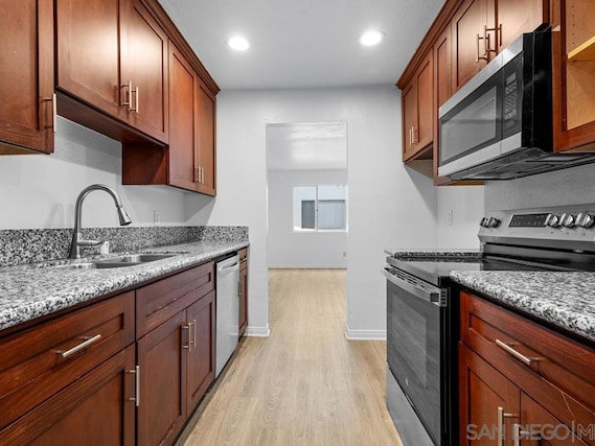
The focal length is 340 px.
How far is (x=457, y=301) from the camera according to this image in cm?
125

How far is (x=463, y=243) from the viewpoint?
261cm

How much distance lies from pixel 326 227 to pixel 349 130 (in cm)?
505

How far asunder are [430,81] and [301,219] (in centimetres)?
595

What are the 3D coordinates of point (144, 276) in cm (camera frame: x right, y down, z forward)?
(-54, 19, 119)

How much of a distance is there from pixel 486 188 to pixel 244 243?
1.90 meters

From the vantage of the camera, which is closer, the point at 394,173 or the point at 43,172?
the point at 43,172

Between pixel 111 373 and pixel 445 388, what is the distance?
115 centimetres

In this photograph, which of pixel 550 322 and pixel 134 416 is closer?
pixel 550 322

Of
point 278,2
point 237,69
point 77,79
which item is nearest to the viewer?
point 77,79

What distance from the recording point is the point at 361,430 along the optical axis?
1767mm

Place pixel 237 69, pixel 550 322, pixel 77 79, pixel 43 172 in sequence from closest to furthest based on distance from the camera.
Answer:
pixel 550 322, pixel 77 79, pixel 43 172, pixel 237 69

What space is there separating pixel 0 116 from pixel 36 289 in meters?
0.53

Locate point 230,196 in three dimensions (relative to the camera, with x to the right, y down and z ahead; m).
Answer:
(-0.65, -0.25, 3.27)

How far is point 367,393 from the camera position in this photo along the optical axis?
7.04 feet

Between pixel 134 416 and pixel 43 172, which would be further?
pixel 43 172

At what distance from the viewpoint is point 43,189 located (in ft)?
5.18

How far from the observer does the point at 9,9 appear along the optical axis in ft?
3.29

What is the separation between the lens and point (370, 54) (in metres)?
2.60

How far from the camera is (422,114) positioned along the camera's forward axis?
259 cm

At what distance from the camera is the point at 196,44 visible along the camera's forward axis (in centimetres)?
243

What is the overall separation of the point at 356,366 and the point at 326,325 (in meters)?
0.98

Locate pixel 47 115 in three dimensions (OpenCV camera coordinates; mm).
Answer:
(-854, -368, 1136)
